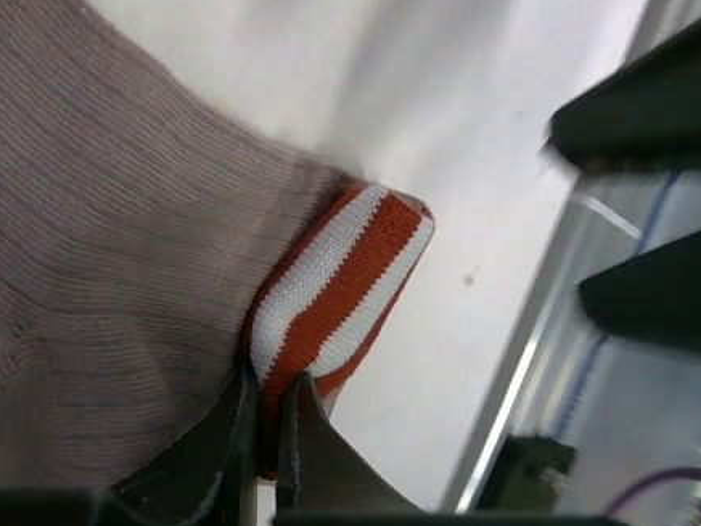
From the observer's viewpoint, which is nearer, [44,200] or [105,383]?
[44,200]

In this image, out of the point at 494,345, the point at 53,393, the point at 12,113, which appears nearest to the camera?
the point at 12,113

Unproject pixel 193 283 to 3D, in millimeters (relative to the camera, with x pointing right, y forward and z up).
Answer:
(-34, 135, -5)

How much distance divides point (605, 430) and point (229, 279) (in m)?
0.294

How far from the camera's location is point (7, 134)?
0.100m

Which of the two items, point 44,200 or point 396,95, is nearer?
point 44,200

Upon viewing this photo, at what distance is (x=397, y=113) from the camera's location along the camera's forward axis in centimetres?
16.8

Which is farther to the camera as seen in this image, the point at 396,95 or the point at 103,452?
the point at 396,95

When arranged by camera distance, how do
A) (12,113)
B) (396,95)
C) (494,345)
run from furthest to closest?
(494,345)
(396,95)
(12,113)

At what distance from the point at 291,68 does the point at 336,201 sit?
30 millimetres

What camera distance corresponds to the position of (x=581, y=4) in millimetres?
216

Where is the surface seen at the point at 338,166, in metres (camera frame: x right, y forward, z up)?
(-0.003, 0.156, 0.023)

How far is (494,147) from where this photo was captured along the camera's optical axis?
20.5 centimetres

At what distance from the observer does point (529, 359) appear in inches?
10.55

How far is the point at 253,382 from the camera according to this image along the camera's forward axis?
13.1 centimetres

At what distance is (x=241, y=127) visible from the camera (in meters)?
0.134

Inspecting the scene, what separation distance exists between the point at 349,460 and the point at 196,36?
84 mm

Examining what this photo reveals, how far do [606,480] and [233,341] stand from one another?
33.7cm

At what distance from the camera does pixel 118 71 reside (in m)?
0.112

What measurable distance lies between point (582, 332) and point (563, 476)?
0.247 ft

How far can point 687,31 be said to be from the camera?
4.15 inches

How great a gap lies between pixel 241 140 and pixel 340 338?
0.048m

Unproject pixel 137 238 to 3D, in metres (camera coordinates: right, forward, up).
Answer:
(-0.042, 0.123, 0.005)
